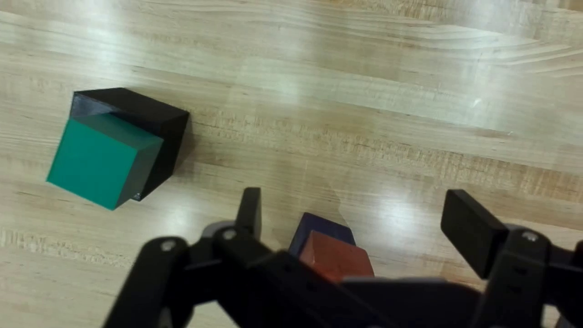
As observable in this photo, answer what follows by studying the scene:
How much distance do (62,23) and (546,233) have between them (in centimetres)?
48.5

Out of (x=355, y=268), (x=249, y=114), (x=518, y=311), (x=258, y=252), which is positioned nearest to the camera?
(x=518, y=311)

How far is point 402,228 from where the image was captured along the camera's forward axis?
328mm

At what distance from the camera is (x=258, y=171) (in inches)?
12.60

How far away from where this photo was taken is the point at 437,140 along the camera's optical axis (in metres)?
0.303

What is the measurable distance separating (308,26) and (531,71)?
0.635 feet

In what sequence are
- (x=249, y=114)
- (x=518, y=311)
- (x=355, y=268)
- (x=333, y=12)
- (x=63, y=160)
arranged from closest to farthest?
(x=518, y=311) → (x=63, y=160) → (x=355, y=268) → (x=333, y=12) → (x=249, y=114)

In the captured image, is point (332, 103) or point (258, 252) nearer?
point (258, 252)

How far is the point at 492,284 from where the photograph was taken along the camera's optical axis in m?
0.085

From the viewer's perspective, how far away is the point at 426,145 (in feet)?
1.001

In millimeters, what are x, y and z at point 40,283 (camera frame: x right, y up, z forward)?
(-276, -131, 366)

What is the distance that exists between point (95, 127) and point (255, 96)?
0.443ft

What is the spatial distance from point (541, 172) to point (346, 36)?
8.55 inches

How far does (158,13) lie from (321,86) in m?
0.153

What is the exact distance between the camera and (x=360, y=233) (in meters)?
0.332

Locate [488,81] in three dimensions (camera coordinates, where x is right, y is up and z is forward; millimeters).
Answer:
(169, 71, 288)

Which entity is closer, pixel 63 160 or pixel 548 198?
pixel 63 160

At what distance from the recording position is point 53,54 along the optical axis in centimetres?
30.1

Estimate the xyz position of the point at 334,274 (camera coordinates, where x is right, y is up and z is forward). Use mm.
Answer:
(29, -74, 225)

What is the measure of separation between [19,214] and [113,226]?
99mm

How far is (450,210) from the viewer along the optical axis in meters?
0.154

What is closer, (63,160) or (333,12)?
(63,160)

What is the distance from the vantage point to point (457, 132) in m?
0.300
